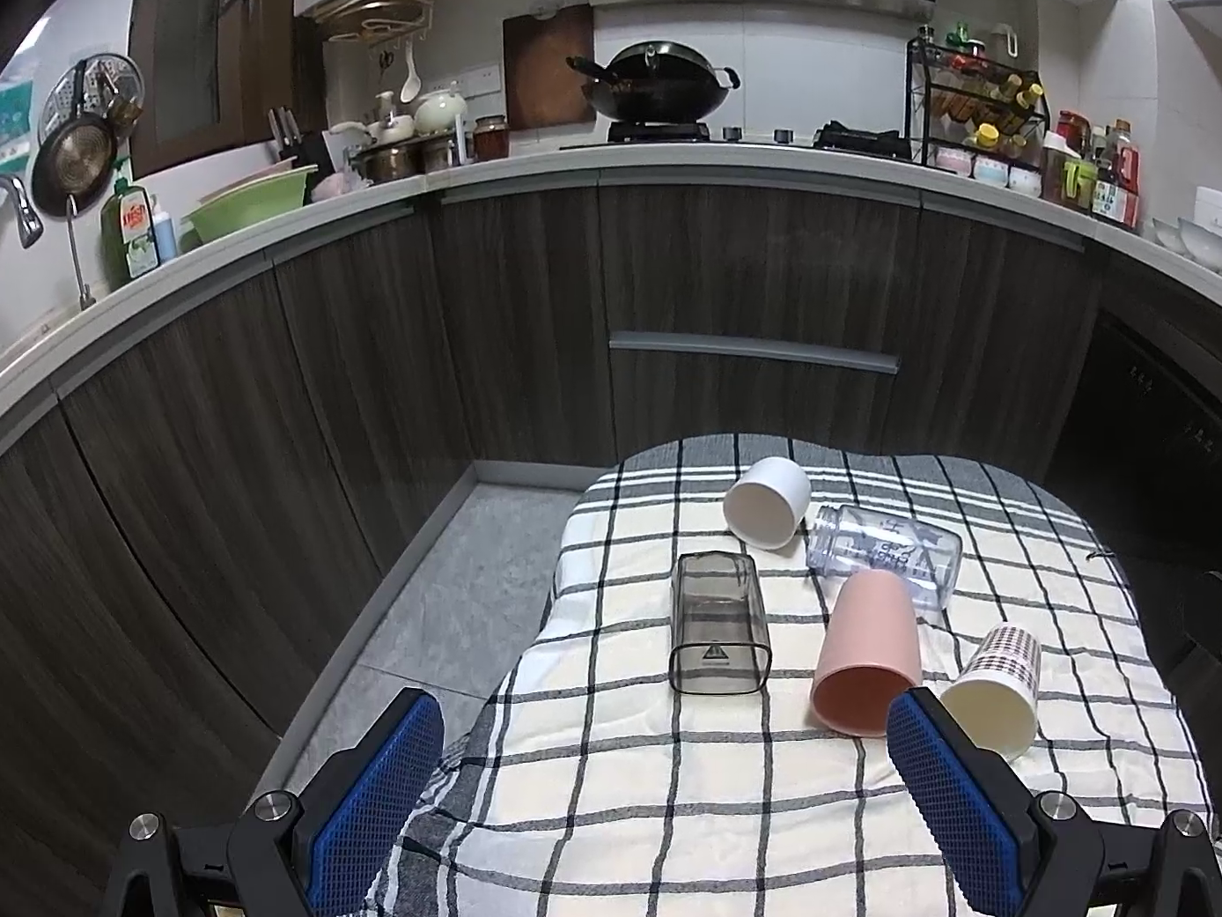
Query: If a portrait-mode effect kept the foreground crisp and blurred the background, which of the pink cup @ (869,662) or the white cup @ (766,507) would end up sharper?
Result: The pink cup
Query: After img = np.fliplr(img), which side of the checkered paper cup @ (990,698) is the white cup @ (766,507) on, right or left?
Result: Right
Query: If something struck the checkered paper cup @ (990,698) on its right as seen in the photo, would the checkered paper cup @ (990,698) move toward the middle or the edge of the frame?
Result: The middle
Query: After a quarter turn to the left, which edge would the pink cup @ (869,662) be closer to, the bottom or top?
Result: Top
Query: Trimming one side off the image so that the pink cup @ (869,662) stays in, which side goes, the right or left?
Result: Left
Query: Taking the top-left corner as the origin, which would have the maximum y pixel coordinate, the pink cup @ (869,662) or the white cup @ (766,507)?
Result: The pink cup
